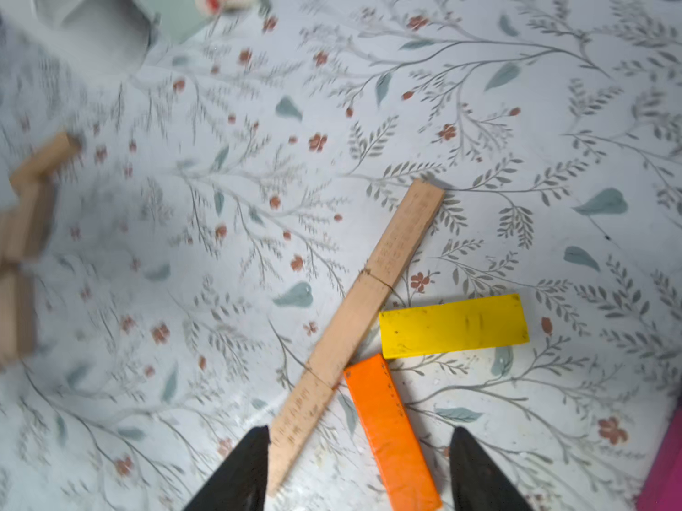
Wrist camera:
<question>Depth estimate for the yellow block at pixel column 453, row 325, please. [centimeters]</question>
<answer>19.9</answer>
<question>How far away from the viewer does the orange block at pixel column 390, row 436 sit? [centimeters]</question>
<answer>19.4</answer>
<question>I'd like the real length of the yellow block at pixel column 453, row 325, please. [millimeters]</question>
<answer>91</answer>
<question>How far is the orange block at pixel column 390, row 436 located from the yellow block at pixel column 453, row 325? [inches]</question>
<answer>3.0</answer>
